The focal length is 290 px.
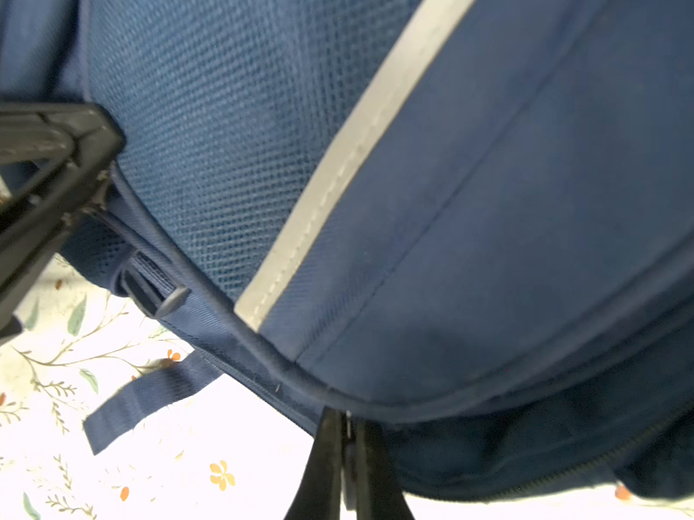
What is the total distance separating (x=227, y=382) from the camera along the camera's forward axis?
18.6cm

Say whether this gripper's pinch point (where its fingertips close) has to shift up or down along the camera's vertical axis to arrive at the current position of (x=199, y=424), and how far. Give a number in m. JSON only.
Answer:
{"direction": "down", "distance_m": 0.050}

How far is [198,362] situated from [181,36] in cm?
17.4

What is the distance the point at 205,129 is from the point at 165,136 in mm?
17

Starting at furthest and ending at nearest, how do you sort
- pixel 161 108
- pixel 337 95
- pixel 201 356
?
pixel 201 356 > pixel 161 108 > pixel 337 95

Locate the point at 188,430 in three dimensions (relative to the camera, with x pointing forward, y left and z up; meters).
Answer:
(0.193, 0.102, -0.103)

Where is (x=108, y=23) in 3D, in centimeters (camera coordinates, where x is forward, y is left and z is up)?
(8.1, 6.6, 6.2)

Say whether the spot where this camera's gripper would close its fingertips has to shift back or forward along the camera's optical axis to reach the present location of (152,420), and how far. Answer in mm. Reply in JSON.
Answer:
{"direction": "forward", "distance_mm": 105}

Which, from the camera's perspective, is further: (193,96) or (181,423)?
(181,423)

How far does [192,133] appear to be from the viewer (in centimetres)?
7.7

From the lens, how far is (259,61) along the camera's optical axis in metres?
0.062

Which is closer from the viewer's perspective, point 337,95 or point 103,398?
point 337,95

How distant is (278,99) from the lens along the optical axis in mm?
63

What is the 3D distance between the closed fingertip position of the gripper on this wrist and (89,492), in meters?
0.238

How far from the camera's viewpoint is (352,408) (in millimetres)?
86

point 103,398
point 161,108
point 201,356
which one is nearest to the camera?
point 161,108

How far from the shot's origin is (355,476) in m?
0.066

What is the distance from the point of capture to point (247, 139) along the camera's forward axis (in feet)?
0.228

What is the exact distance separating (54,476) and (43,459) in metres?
0.015

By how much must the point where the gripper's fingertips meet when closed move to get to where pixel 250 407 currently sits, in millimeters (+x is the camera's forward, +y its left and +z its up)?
(87, 60, -36)

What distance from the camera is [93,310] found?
8.51 inches

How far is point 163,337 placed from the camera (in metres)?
0.200

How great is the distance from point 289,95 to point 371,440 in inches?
3.12

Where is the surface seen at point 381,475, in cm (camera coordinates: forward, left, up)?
(6.6, -0.8, -4.5)

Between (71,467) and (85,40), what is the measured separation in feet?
0.873
